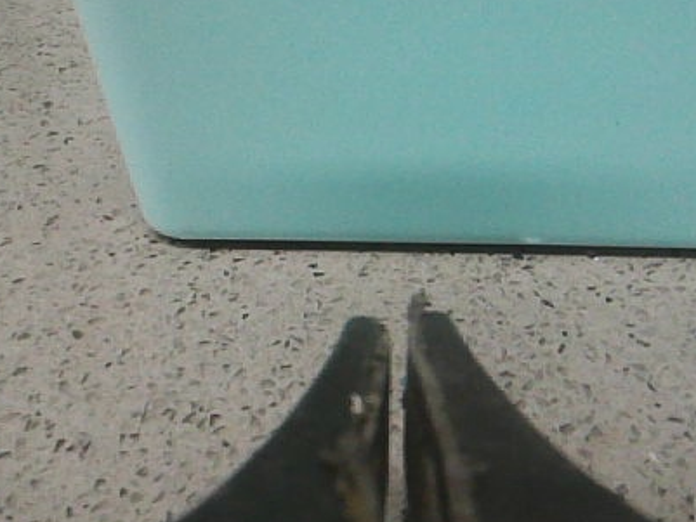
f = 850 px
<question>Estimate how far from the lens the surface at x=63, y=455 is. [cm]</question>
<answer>16.7</answer>
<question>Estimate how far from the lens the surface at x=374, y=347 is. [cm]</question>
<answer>10.2</answer>
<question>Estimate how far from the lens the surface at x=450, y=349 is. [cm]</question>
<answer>10.2</answer>
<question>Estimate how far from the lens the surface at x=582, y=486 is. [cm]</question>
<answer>7.4</answer>
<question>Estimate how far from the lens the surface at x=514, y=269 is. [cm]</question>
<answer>20.1</answer>
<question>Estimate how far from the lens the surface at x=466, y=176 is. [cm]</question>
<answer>18.5</answer>
